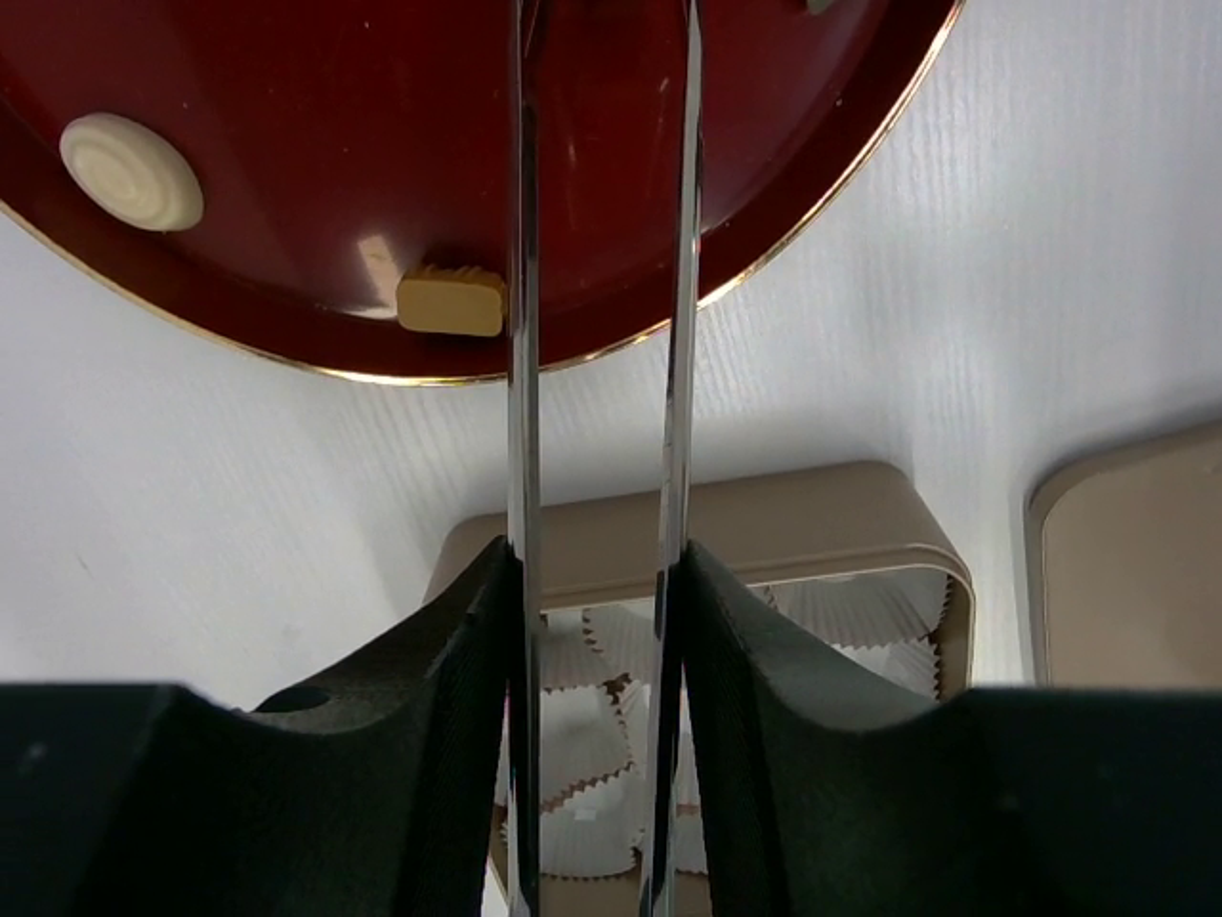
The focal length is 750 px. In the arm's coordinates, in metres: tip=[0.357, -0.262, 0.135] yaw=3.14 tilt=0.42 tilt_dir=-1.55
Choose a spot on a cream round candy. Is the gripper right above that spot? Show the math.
Cream round candy: at (121, 163)
Where the gripper would land: (601, 363)
Gap right in the picture ≈ -0.137 m
Gap up in the picture ≈ 0.065 m
Picture right, in the arm's axes = (cos(yaw), sin(yaw)) = (cos(3.14), sin(3.14)) = (-1.000, 0.002)
Picture up, in the arm's axes = (-sin(yaw), cos(yaw)) = (-0.002, -1.000)
Move = gap right × picture right + gap up × picture up = -0.137 × (-1.000, 0.002) + 0.065 × (-0.002, -1.000) = (0.137, -0.065) m
Target = tip + move = (0.357, -0.262) + (0.137, -0.065) = (0.494, -0.327) m
Length of the move = √(0.137² + (-0.065)²) = 0.152 m
Lined up (within 0.02 m)? 0.152 ≥ 0.02, so no
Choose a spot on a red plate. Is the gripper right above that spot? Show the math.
Red plate: at (340, 128)
Where the gripper would land: (601, 363)
Gap right in the picture ≈ -0.077 m
Gap up in the picture ≈ 0.074 m
Picture right, in the arm's axes = (cos(yaw), sin(yaw)) = (cos(3.14), sin(3.14)) = (-1.000, 0.002)
Picture up, in the arm's axes = (-sin(yaw), cos(yaw)) = (-0.002, -1.000)
Move = gap right × picture right + gap up × picture up = -0.077 × (-1.000, 0.002) + 0.074 × (-0.002, -1.000) = (0.077, -0.074) m
Target = tip + move = (0.357, -0.262) + (0.077, -0.074) = (0.434, -0.336) m
Length of the move = √(0.077² + (-0.074)²) = 0.107 m
Lined up (within 0.02 m)? 0.107 ≥ 0.02, so no
